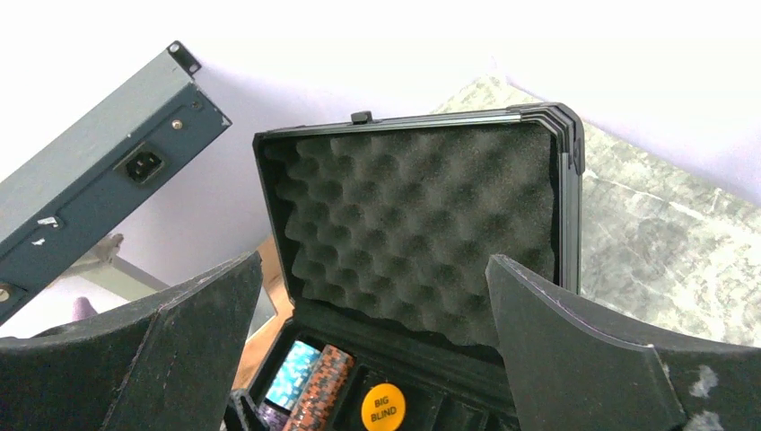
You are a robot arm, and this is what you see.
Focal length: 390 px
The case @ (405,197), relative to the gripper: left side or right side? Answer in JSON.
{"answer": "right"}
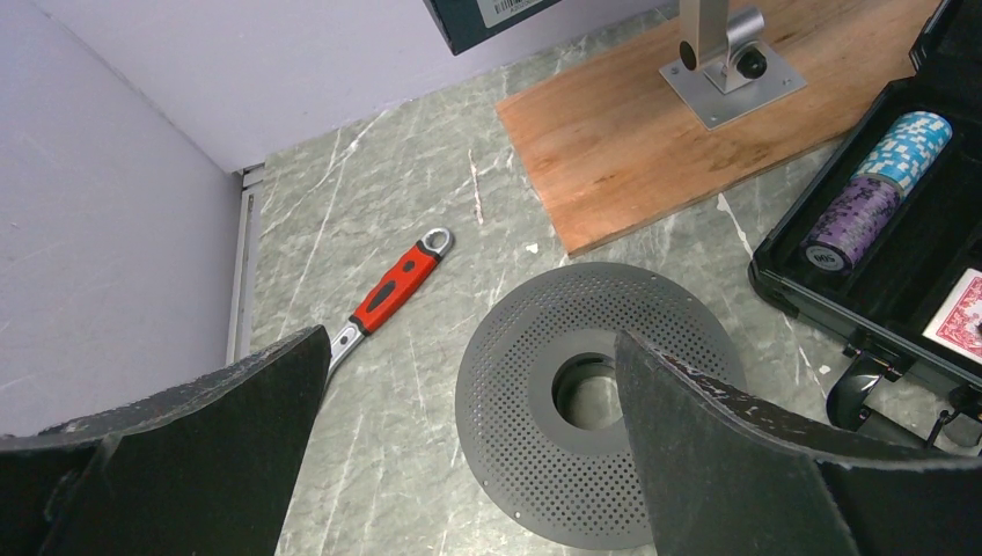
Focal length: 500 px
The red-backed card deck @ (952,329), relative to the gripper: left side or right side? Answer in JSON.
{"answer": "right"}
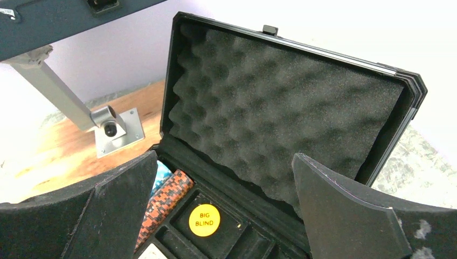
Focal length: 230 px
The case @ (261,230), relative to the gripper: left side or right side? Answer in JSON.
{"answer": "right"}
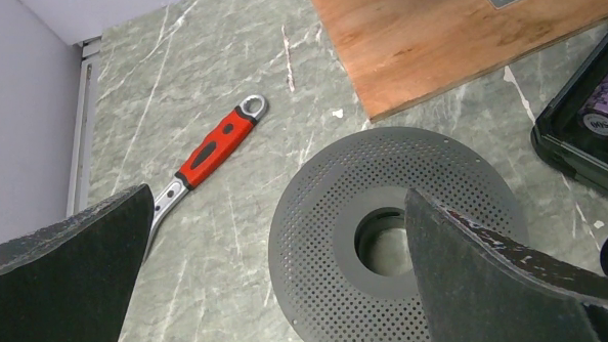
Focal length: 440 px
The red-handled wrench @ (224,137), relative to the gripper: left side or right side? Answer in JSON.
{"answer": "left"}
